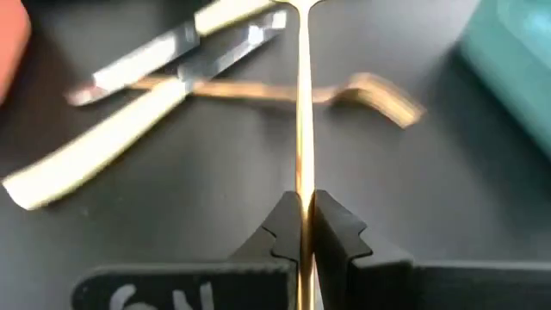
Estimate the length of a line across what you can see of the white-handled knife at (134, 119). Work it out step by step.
Real size ≈ 22.5 cm
Endpoints: (15, 200), (285, 18)
Size in the image = sqrt((285 - 15)^2 + (200 - 18)^2) = 326 px
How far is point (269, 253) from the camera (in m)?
0.06
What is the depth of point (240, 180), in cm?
17.2
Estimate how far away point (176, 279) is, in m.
0.04
